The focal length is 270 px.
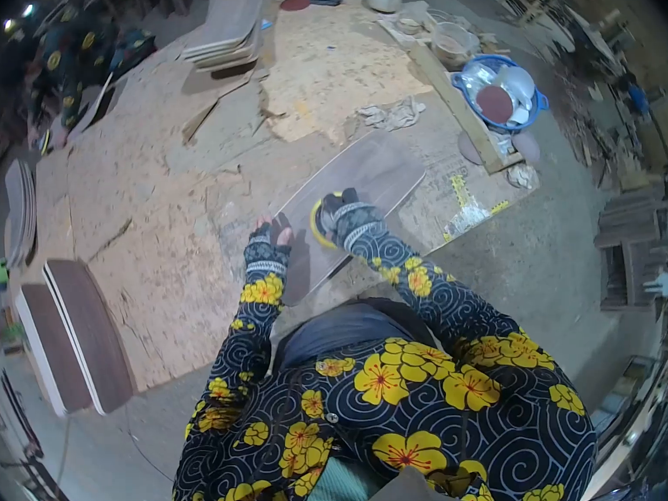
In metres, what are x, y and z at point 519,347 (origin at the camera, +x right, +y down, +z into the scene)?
(0.210, 0.107, 0.233)

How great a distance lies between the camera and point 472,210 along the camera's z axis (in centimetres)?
67.2

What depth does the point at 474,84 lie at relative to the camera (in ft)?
1.935

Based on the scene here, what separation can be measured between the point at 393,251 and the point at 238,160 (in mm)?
474

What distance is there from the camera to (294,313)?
2.073 ft

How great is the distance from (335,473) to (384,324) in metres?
0.304

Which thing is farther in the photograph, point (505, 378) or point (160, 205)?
point (160, 205)

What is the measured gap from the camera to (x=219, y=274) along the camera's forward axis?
2.080 feet

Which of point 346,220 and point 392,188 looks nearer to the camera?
point 346,220

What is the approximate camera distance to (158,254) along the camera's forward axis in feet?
2.037

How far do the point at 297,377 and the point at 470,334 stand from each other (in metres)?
0.240

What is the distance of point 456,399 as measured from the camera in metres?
0.190

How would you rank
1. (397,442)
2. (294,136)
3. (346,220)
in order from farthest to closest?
(294,136)
(346,220)
(397,442)

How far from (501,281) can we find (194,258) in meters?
1.684

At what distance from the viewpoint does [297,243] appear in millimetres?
582

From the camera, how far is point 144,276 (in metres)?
0.612

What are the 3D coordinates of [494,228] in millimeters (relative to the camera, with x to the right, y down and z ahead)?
(1033, -150, 1486)

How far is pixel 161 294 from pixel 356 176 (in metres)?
0.599

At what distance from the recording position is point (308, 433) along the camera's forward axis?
0.682 ft

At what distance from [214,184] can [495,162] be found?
77.7cm

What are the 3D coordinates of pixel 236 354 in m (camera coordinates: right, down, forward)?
(-0.158, 0.167, 0.387)

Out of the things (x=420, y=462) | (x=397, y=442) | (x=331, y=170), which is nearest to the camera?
(x=420, y=462)
